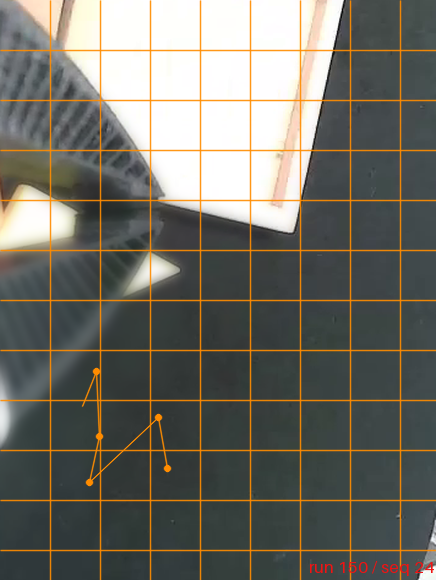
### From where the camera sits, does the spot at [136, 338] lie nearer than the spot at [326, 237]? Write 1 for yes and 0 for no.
1

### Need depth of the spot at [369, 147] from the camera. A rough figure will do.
Around 27 centimetres.

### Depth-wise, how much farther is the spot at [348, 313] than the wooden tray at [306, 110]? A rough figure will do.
Around 4 centimetres.

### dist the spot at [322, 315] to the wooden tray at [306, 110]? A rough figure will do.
Around 10 centimetres.

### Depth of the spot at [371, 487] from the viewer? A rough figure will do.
Around 32 centimetres.

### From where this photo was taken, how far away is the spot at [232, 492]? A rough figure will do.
Around 26 centimetres.

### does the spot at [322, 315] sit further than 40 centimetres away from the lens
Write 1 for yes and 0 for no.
0

